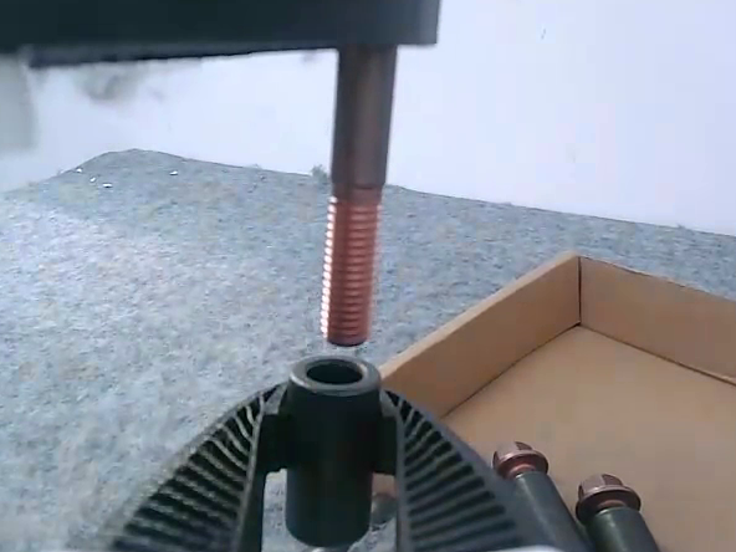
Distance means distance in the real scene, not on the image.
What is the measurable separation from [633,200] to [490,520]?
36.4 centimetres

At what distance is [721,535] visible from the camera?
182 mm

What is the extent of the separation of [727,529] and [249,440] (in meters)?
0.170

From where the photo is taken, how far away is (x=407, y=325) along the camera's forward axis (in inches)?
12.03

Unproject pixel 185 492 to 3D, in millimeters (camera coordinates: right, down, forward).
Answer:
(-29, 34, 89)

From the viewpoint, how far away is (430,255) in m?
0.374

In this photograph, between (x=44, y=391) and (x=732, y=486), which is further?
(x=44, y=391)

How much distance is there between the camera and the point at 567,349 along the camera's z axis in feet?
0.883

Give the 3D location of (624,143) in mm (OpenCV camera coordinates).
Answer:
(174, -90, 383)

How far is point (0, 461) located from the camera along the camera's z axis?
0.238 metres

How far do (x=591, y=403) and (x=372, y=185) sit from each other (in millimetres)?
181

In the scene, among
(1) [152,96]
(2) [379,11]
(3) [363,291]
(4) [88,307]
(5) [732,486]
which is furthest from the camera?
(1) [152,96]

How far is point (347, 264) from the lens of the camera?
0.107 metres

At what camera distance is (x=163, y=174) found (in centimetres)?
57.7

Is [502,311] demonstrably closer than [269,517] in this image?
No

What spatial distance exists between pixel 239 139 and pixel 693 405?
0.494 meters

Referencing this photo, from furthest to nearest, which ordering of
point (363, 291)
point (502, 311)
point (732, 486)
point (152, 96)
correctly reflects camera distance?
point (152, 96) → point (502, 311) → point (732, 486) → point (363, 291)

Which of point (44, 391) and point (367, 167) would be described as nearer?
point (367, 167)

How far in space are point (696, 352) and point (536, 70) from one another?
0.762 ft

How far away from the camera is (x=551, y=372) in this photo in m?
0.257

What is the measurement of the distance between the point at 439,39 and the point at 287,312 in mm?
246

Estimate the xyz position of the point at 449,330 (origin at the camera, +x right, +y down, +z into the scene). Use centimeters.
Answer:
(3.4, 2.3, 23.6)

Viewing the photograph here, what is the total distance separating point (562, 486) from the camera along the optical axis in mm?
204
